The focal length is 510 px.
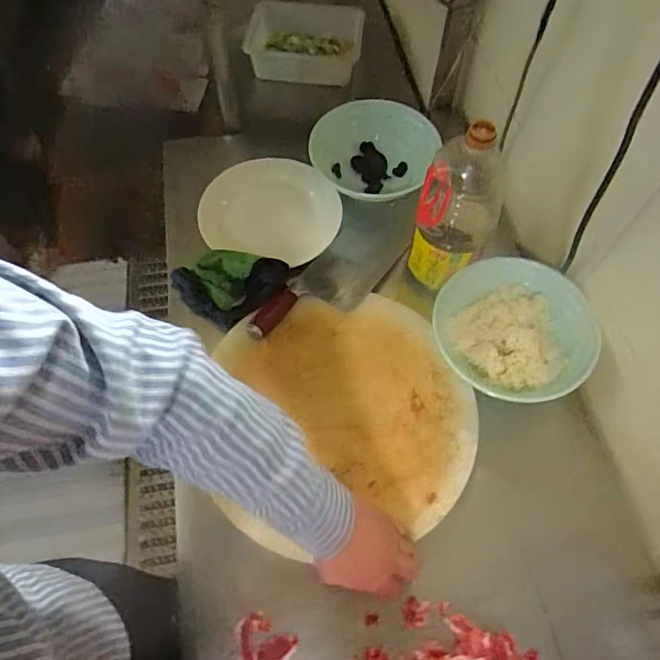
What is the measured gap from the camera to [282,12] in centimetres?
133.6

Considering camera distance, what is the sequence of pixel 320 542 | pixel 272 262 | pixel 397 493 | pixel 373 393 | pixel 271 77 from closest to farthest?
pixel 320 542
pixel 397 493
pixel 373 393
pixel 272 262
pixel 271 77

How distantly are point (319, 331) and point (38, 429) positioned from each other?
1.658 ft

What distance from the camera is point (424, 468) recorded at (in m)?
0.670

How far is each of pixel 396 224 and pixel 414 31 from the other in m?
0.444

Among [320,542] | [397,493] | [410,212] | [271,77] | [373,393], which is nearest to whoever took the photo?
[320,542]

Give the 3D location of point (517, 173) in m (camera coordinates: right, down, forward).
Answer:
(0.322, -0.269, 0.873)

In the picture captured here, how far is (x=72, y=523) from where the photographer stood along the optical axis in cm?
137.8

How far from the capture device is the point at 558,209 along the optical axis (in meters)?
0.871

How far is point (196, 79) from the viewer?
237.7 centimetres

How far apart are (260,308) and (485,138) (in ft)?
1.285

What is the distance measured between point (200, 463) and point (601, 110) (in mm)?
749

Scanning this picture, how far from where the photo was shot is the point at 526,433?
0.759 meters

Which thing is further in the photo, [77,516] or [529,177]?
[77,516]

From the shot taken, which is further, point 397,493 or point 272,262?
point 272,262

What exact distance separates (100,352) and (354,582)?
39.9 centimetres

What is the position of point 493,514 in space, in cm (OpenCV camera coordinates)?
(23.8, 26.8, 74.0)

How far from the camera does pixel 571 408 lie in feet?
2.433

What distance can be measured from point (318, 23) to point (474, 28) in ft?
2.029

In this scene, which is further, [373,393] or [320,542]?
[373,393]

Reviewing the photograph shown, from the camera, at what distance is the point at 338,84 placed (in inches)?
51.20

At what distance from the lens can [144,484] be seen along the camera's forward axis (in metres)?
0.809

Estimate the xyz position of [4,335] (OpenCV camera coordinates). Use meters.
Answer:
(-0.158, 0.003, 0.247)
